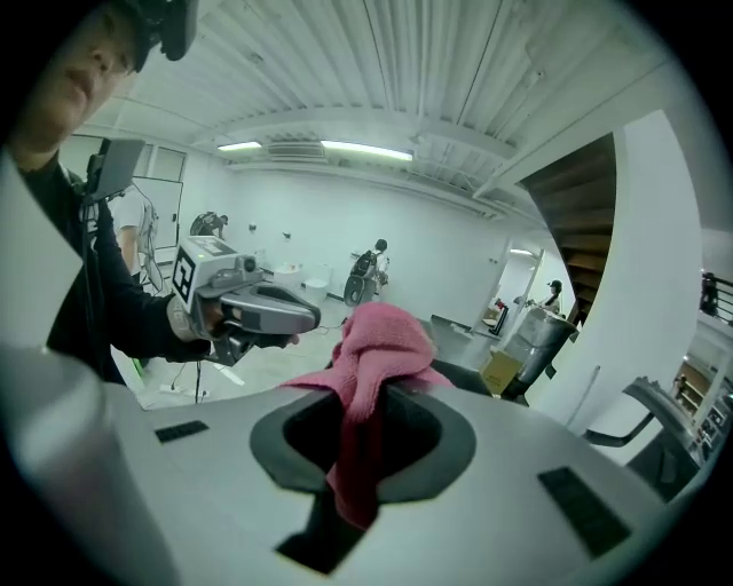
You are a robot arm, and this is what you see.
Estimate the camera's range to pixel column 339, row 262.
Around 362 cm.
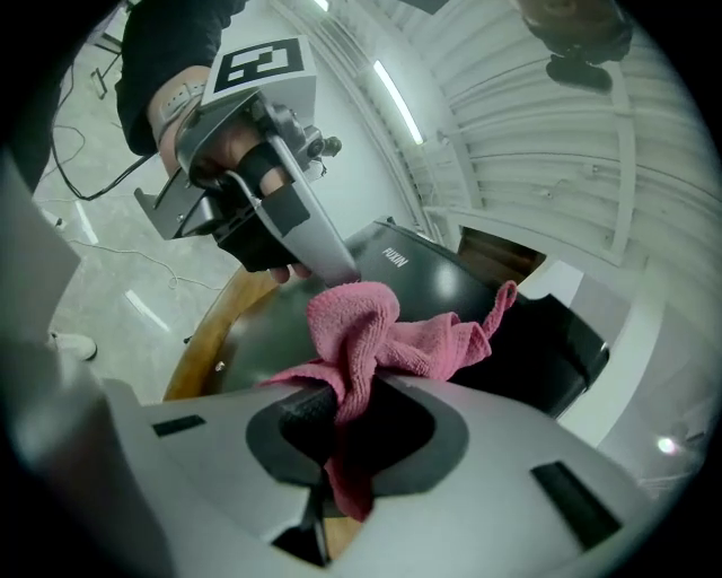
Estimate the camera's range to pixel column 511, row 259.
Around 169 cm.
